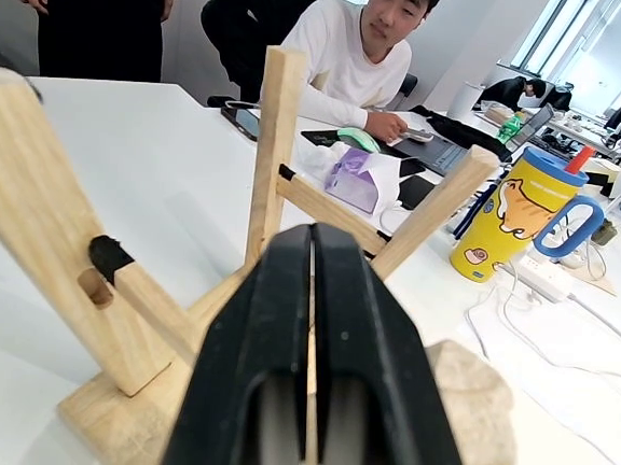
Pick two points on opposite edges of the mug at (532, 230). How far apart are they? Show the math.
Physical size: about 13.8 cm
Edges: (489, 198), (565, 255)
Size in pixels = sqrt((565 - 489)^2 + (255 - 198)^2) = 95 px
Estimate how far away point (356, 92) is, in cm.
101.9
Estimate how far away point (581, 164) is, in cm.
41.8
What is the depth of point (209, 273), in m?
0.37
